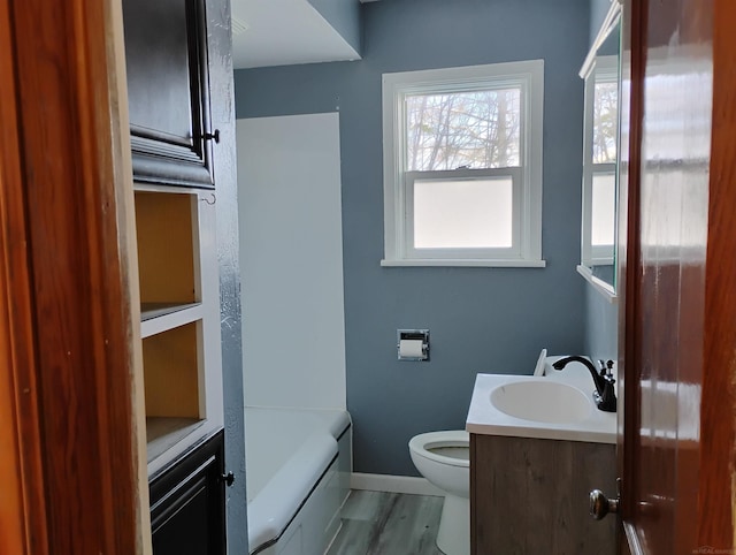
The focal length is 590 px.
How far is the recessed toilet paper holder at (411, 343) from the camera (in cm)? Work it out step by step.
Edges: (397, 344), (429, 344)
Physical size: about 16.7 cm
Size in pixels = 429 - 397 = 32 px
Distance = focal length * physical size / size in pixels = 590 * 16.7 / 32 = 307.9 cm
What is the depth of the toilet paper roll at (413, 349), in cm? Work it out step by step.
Edges: (399, 345), (425, 345)
Physical size: about 13.6 cm
Size in pixels = 425 - 399 = 26 px
Distance = focal length * physical size / size in pixels = 590 * 13.6 / 26 = 308.6 cm
